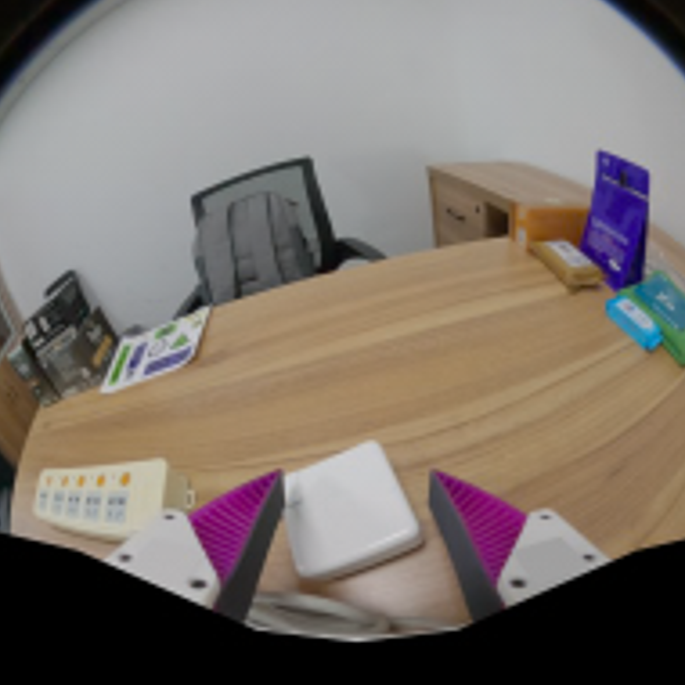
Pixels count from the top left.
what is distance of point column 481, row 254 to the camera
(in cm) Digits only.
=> 43.4
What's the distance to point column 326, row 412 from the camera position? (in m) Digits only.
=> 0.272
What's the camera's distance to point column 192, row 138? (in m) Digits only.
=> 1.080
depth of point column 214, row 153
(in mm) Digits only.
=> 1153
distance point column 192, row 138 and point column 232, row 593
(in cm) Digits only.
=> 157.0
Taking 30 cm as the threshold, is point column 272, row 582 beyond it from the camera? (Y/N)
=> N.
